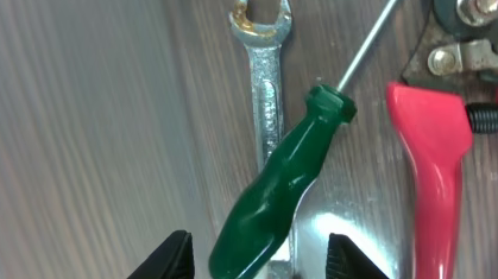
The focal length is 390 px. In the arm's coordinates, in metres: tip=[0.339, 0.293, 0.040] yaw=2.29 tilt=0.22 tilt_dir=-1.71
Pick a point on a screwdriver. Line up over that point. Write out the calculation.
Screwdriver: pixel (260, 216)
Going straight down, the gripper lands at: (269, 207)
Error right in the picture ≈ -0.003 m
Error up in the picture ≈ -0.003 m
Picture right, in the arm's axes = (cos(yaw), sin(yaw)) = (cos(2.29), sin(2.29)) = (-0.659, 0.752)
Picture up, in the arm's axes = (-sin(yaw), cos(yaw)) = (-0.752, -0.659)
Move = error right * picture right + error up * picture up = -0.003 * (-0.659, 0.752) + (-0.003) * (-0.752, -0.659) = (0.004, 0.000) m
Target = tip + move = (0.339, 0.293) + (0.004, 0.000) = (0.343, 0.293) m
Length of the move = sqrt(0.004^2 + 0.000^2) = 0.004 m
Lined up before the move (within 0.02 m)? 0.004 < 0.02, so yes
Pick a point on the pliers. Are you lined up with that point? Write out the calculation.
Pliers: pixel (485, 55)
Going straight down, the gripper lands at: (269, 207)
Error right in the picture ≈ 0.059 m
Error up in the picture ≈ 0.046 m
Picture right, in the arm's axes = (cos(yaw), sin(yaw)) = (cos(2.29), sin(2.29)) = (-0.659, 0.752)
Picture up, in the arm's axes = (-sin(yaw), cos(yaw)) = (-0.752, -0.659)
Move = error right * picture right + error up * picture up = 0.059 * (-0.659, 0.752) + 0.046 * (-0.752, -0.659) = (-0.073, 0.014) m
Target = tip + move = (0.339, 0.293) + (-0.073, 0.014) = (0.266, 0.307) m
Length of the move = sqrt((-0.073)^2 + 0.014^2) = 0.074 m
Lined up (within 0.02 m)? 0.074 >= 0.02, so no
